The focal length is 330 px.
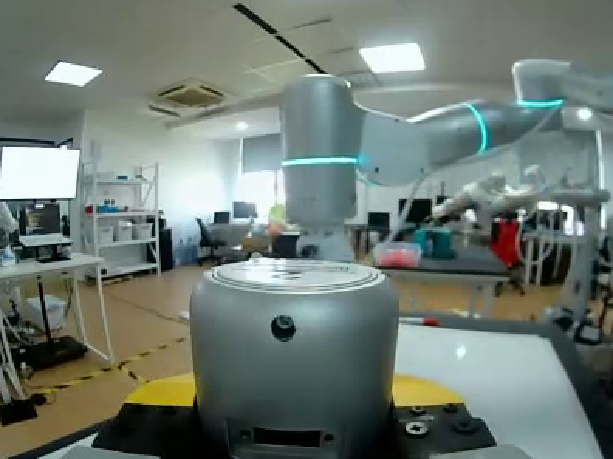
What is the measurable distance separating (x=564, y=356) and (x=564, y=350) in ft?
0.13

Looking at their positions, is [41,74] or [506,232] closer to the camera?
[41,74]

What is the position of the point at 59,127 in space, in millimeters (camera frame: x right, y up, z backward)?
(-4115, 1740, -4149)

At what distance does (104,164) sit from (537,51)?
18.719 feet

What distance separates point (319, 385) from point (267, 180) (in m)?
5.55

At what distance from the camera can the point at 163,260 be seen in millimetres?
4979

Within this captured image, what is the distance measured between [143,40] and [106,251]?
9.841 feet

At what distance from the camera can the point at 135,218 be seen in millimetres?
4599

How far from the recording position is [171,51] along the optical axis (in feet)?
8.99

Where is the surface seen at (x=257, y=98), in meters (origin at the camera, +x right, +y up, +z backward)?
(-0.694, 1.898, -4.422)

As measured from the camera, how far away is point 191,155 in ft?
17.86

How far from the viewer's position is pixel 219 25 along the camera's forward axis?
7.805 feet

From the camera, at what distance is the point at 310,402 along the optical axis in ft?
0.21

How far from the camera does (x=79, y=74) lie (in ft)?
8.95

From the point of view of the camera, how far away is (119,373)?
1.72m

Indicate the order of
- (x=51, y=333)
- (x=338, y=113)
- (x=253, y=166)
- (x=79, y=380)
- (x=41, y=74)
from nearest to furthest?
(x=338, y=113) < (x=79, y=380) < (x=51, y=333) < (x=41, y=74) < (x=253, y=166)

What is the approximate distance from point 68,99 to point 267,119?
10.082 ft

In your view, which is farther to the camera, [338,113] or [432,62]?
[432,62]

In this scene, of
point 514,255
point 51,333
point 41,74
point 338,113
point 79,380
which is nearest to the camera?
point 338,113

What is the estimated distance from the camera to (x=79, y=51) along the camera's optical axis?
2.31m

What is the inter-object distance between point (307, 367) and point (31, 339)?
9.586 ft

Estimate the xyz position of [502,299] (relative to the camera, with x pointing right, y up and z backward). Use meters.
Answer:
(2.309, -0.809, -3.310)

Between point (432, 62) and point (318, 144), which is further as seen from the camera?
point (432, 62)
